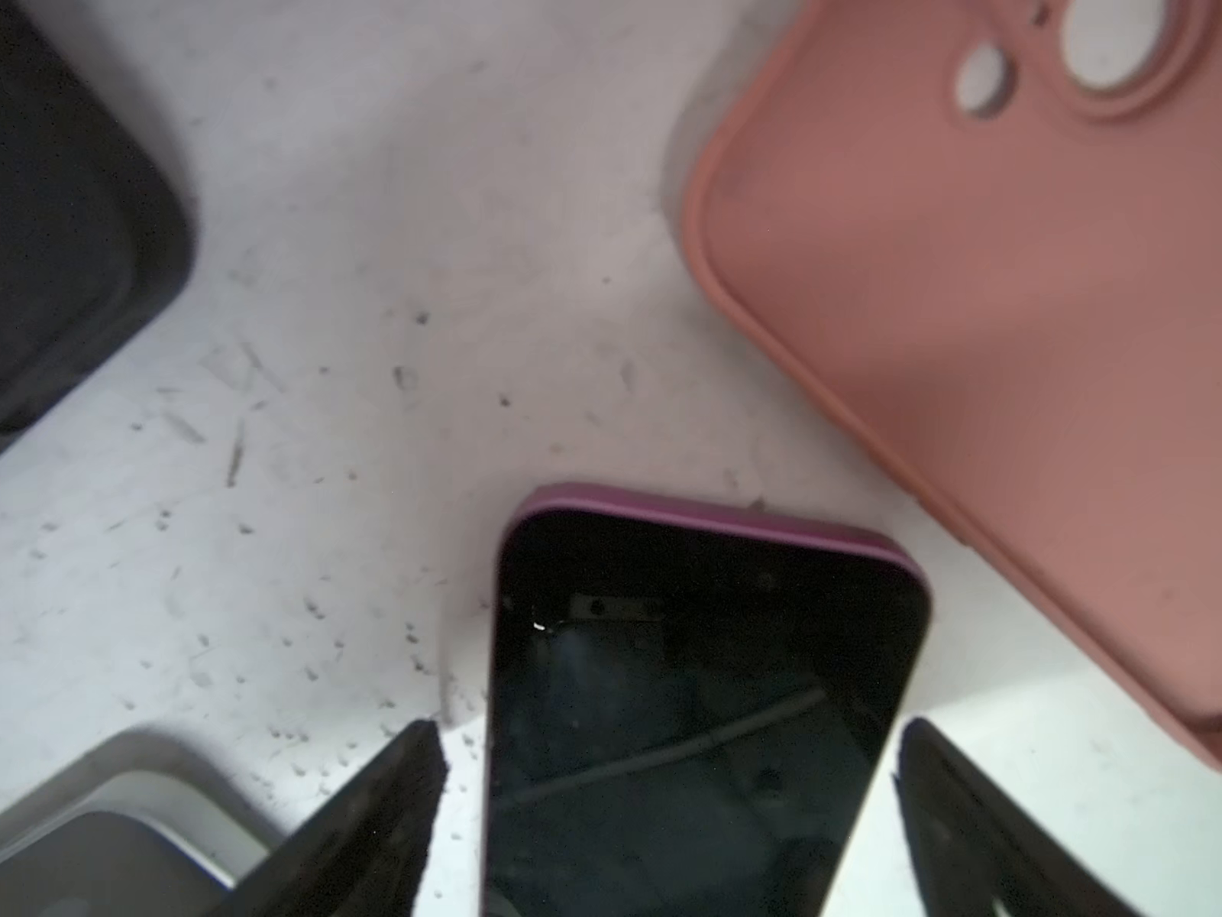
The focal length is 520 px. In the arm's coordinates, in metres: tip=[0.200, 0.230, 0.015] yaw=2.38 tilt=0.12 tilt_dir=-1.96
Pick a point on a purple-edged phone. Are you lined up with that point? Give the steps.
Purple-edged phone: at (700, 714)
Where the gripper would land: (665, 743)
Offset right in the image ≈ 0.007 m
Offset up in the image ≈ 0.006 m
Image right, in the arm's axes = (cos(yaw), sin(yaw)) = (cos(2.38), sin(2.38)) = (-0.724, 0.690)
Image up, in the arm's axes = (-sin(yaw), cos(yaw)) = (-0.690, -0.724)
Move = offset right × image right + offset up × image up = 0.007 × (-0.724, 0.690) + 0.006 × (-0.690, -0.724) = (-0.009, 0.000) m
New position = tip + move = (0.200, 0.230) + (-0.009, 0.000) = (0.191, 0.230) m
Distance to move = √((-0.009)² + 0.000²) = 0.009 m
Lined up (within 0.02 m)? 0.009 < 0.02, so yes
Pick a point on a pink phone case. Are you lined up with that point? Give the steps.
Pink phone case: at (1050, 356)
Where the gripper would land: (665, 743)
Offset right in the image ≈ 0.060 m
Offset up in the image ≈ 0.065 m
Image right, in the arm's axes = (cos(yaw), sin(yaw)) = (cos(2.38), sin(2.38)) = (-0.724, 0.690)
Image up, in the arm's axes = (-sin(yaw), cos(yaw)) = (-0.690, -0.724)
Move = offset right × image right + offset up × image up = 0.060 × (-0.724, 0.690) + 0.065 × (-0.690, -0.724) = (-0.088, -0.006) m
New position = tip + move = (0.200, 0.230) + (-0.088, -0.006) = (0.112, 0.224) m
Distance to move = √((-0.088)² + (-0.006)²) = 0.088 m
Lined up (within 0.02 m)? 0.088 ≥ 0.02, so no
